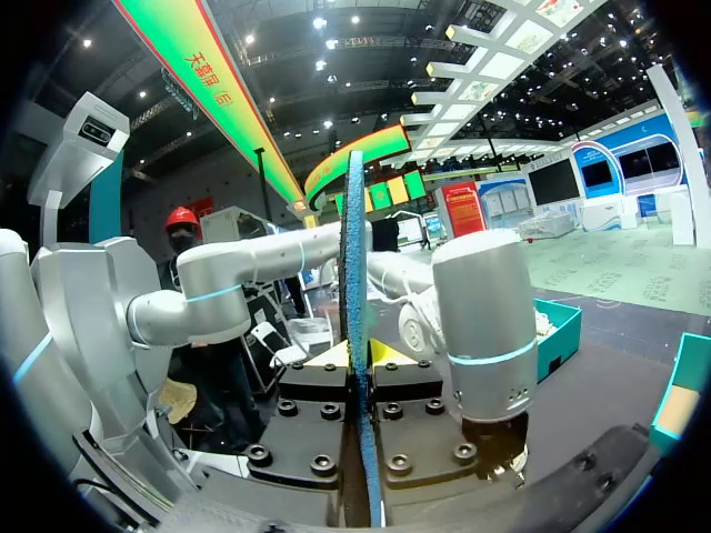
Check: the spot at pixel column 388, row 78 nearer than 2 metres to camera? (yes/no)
No

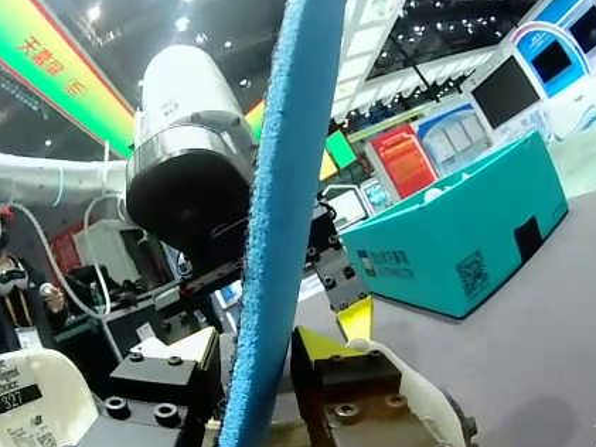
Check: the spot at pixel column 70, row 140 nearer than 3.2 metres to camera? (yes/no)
No

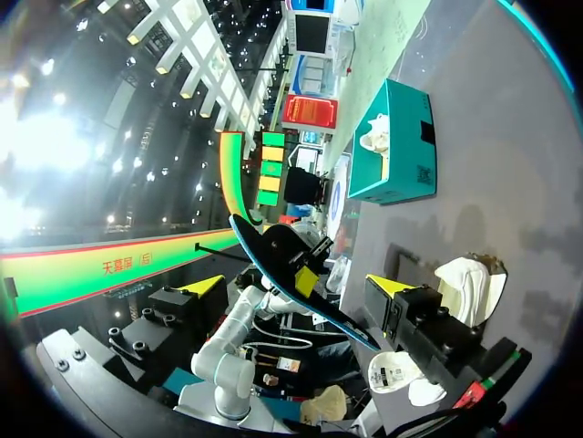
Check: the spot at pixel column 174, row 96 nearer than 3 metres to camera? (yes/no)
No

